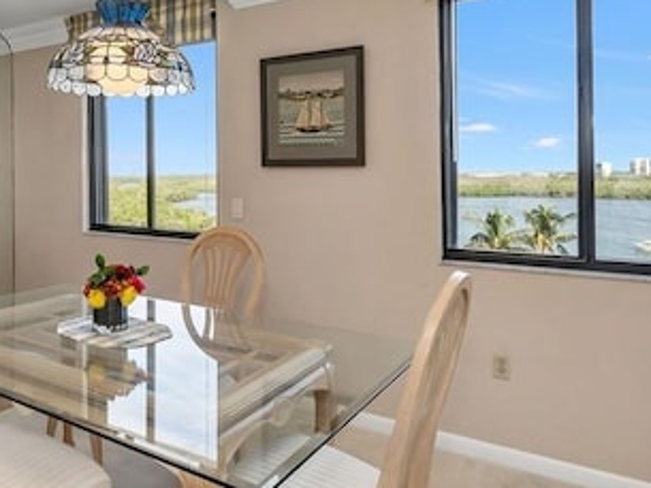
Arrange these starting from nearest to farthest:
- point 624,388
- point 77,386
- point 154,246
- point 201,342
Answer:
1. point 77,386
2. point 201,342
3. point 624,388
4. point 154,246

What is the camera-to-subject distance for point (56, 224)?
3953mm

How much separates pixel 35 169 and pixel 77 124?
0.57 meters

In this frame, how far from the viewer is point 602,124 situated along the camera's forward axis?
8.54 ft

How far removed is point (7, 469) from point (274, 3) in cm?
257

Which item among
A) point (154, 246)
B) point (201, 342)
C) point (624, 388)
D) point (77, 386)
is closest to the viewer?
point (77, 386)

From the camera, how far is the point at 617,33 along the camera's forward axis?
2534 millimetres

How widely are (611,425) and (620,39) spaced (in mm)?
1571

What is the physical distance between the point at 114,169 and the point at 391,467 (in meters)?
3.17

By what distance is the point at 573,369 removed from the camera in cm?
268

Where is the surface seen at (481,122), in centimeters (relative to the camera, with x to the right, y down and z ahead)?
(71, -60, 284)

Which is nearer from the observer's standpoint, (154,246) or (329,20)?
(329,20)

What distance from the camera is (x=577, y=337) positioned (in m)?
2.66

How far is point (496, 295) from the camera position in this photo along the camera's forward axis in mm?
2786

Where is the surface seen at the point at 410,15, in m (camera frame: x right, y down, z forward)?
(0.39, -1.11, 2.76)

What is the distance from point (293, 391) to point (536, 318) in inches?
56.6

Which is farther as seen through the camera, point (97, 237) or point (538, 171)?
point (97, 237)

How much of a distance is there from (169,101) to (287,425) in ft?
8.93

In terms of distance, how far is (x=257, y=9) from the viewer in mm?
3096

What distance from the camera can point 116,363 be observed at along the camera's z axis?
1.76 metres

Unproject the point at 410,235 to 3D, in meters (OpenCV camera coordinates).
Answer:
(0.38, -0.06, 2.89)

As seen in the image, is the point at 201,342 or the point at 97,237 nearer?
the point at 201,342

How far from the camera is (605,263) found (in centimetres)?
264
